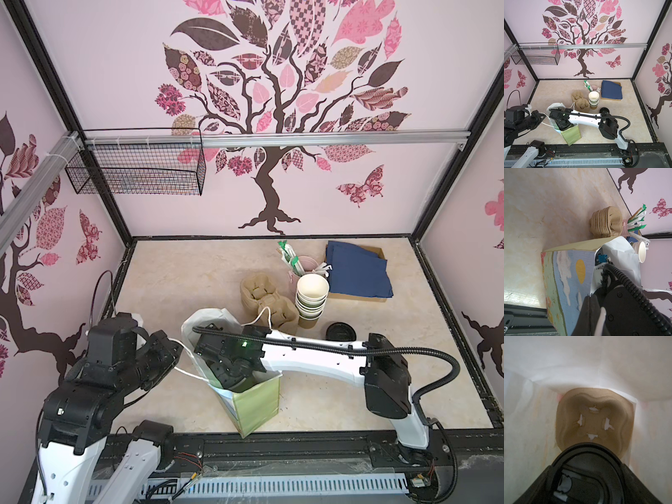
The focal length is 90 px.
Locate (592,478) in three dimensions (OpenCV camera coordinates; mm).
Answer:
(4, 44, 78)

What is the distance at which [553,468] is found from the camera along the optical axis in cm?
7.9

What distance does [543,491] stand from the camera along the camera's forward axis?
0.07 metres

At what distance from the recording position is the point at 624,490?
0.08m

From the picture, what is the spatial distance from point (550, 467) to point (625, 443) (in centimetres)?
13.7

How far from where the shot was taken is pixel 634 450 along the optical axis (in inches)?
6.97

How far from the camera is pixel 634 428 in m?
0.17

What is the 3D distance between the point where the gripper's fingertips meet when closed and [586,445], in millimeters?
32

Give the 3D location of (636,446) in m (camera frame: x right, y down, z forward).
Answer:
(0.089, 0.045, 0.176)

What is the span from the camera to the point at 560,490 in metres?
0.08

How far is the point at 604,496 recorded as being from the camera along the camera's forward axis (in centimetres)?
7.8

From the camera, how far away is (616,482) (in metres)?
0.08

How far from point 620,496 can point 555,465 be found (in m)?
0.06

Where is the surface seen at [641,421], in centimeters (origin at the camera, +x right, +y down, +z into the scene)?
(9.5, 0.2, 16.9)

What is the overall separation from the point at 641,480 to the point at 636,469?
0.02m

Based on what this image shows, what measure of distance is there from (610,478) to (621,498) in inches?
0.67

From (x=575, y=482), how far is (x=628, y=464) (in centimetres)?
13.8

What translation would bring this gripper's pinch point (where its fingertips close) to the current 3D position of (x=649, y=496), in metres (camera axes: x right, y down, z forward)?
(0.038, -0.003, -0.037)

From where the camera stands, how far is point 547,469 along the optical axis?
86 millimetres
